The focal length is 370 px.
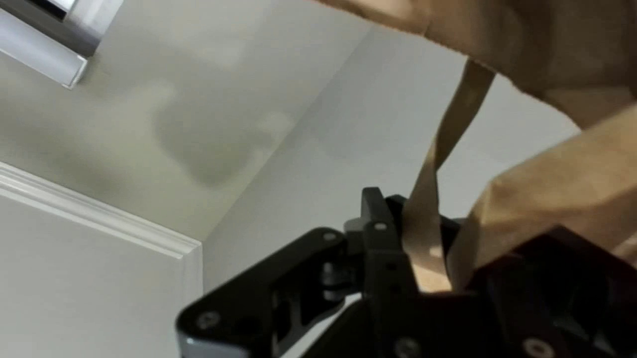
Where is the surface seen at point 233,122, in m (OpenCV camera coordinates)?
(-0.266, -0.178, 1.117)

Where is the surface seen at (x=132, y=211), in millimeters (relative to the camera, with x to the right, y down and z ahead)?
(-623, 103, 1211)

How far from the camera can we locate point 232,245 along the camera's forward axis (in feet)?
3.664

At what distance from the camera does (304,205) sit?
92.9 centimetres

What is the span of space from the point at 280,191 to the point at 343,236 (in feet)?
3.059

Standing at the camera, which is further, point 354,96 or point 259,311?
point 354,96

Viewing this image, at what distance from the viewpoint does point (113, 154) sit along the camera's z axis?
111.2cm

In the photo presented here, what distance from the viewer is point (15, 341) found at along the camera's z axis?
84.3 centimetres

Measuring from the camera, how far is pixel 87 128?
106.5 centimetres

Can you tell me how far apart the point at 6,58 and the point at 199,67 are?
48.5cm

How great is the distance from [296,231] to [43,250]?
73.1 centimetres

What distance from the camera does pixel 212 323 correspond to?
84mm

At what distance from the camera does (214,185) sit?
1.205 m

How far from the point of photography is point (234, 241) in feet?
3.688

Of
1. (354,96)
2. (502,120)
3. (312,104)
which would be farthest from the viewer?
(312,104)

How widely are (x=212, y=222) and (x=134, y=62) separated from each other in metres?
0.556

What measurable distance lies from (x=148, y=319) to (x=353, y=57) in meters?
0.958

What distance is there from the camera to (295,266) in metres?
0.104

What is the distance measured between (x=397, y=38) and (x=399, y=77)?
151 mm

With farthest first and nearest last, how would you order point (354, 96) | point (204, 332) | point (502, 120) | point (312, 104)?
1. point (312, 104)
2. point (354, 96)
3. point (502, 120)
4. point (204, 332)

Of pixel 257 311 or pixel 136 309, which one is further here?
pixel 136 309

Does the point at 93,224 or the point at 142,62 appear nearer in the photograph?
the point at 142,62

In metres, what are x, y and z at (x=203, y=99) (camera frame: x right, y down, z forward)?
(-0.345, -0.238, 1.074)
